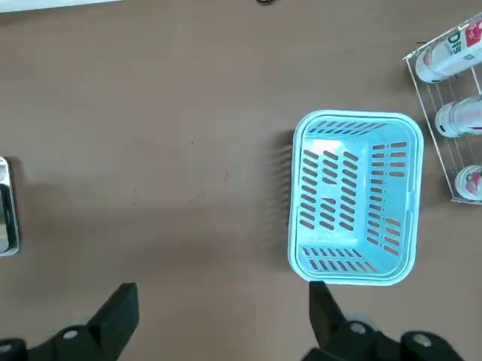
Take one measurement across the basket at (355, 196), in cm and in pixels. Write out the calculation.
Actual span ≈ 27.3 cm
Opposite edges: (349, 284), (357, 112)
Apparent span = √((357 − 349)² + (284 − 112)²) = 172 px
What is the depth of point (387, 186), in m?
0.521
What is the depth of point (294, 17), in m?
0.584
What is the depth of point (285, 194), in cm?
60.5
